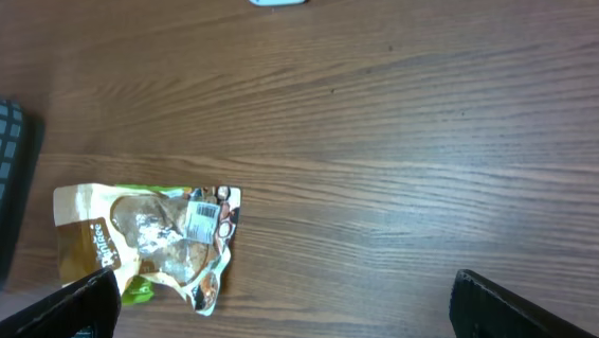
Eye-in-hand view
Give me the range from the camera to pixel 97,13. 62.2 centimetres
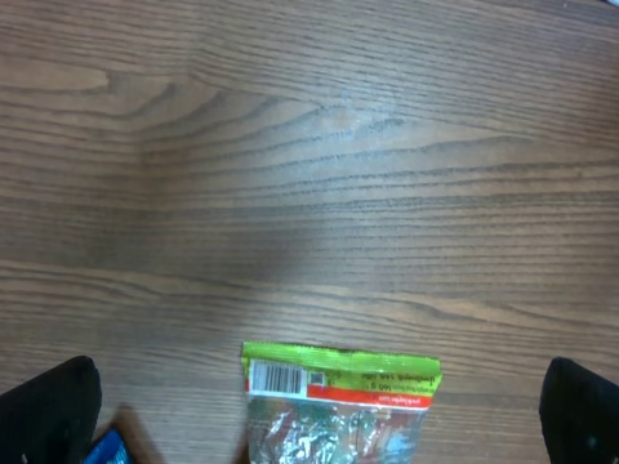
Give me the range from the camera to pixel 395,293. 29.6 centimetres
